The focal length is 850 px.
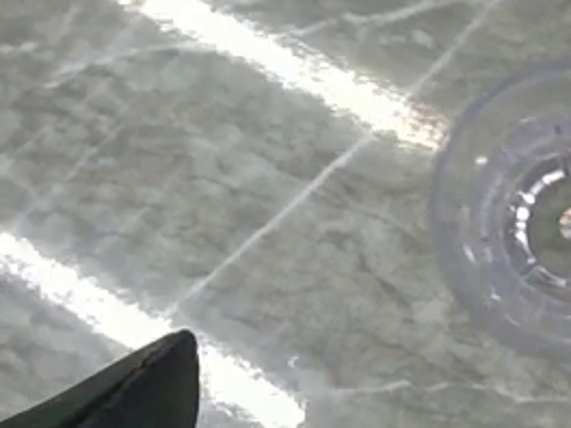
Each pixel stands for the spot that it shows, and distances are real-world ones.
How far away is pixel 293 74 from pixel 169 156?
0.203ft

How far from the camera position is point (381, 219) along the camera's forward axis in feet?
1.089

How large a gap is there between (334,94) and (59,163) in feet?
0.406

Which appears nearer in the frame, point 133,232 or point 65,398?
point 65,398

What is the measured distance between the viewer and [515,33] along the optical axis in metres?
0.320

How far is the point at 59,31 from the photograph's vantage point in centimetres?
38.6

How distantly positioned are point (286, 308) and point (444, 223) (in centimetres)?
7.2

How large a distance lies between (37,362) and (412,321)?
0.163 metres

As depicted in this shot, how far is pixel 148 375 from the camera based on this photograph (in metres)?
0.125

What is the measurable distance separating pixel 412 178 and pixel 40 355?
6.94 inches

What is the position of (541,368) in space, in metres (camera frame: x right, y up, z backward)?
(0.096, -0.058, -0.307)

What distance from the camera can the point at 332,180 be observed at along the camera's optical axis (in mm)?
340

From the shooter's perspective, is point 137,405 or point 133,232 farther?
point 133,232

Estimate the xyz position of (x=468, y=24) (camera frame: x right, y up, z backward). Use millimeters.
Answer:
(71, 73, -326)

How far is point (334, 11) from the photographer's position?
0.345 meters

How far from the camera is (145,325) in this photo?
0.362 metres

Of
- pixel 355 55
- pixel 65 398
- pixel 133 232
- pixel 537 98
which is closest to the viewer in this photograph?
pixel 65 398

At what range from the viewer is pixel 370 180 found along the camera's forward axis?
33.5cm

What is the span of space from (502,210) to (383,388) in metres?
0.083

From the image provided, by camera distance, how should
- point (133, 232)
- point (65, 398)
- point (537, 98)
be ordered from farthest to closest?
point (133, 232) > point (537, 98) > point (65, 398)

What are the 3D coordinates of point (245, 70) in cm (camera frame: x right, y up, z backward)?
(-1.5, 5.8, -35.6)

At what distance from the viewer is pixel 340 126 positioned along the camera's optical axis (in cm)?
34.0

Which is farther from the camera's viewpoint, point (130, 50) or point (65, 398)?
point (130, 50)
